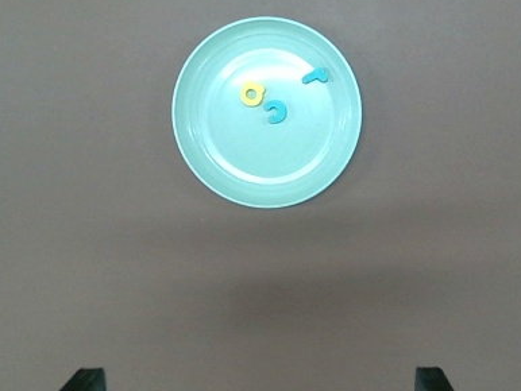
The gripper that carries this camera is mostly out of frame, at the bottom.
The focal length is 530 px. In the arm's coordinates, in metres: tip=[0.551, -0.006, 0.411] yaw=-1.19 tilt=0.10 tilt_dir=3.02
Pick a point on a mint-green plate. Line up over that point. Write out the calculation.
Mint-green plate: at (266, 165)
Spot straight below the gripper: (304, 173)
Gap right in the picture ≈ -0.041 m
Gap up in the picture ≈ 0.009 m
Picture right, in the arm's axes = (cos(yaw), sin(yaw)) = (cos(-1.19), sin(-1.19)) = (0.372, -0.928)
Picture up, in the arm's axes = (-sin(yaw), cos(yaw)) = (0.928, 0.372)
Move = gap right × picture right + gap up × picture up = -0.041 × (0.372, -0.928) + 0.009 × (0.928, 0.372) = (-0.007, 0.041) m
Target = tip + move = (0.551, -0.006) + (-0.007, 0.041) = (0.544, 0.035) m
Distance to move = √((-0.007)² + 0.041²) = 0.042 m
Lined up before moving (within 0.02 m)? 0.042 ≥ 0.02, so no
